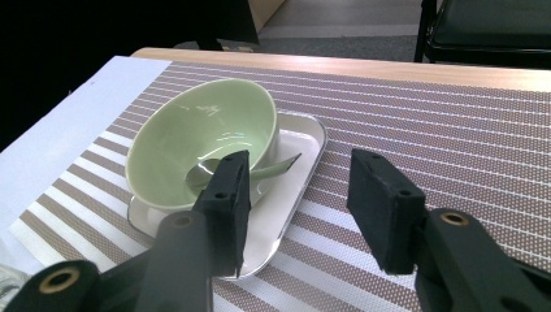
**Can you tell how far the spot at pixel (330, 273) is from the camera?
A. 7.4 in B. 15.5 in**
A

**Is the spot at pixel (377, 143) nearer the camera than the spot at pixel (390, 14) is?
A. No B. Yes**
B

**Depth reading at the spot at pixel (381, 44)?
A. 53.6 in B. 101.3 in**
A

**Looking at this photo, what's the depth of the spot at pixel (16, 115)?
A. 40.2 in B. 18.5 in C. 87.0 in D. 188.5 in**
A

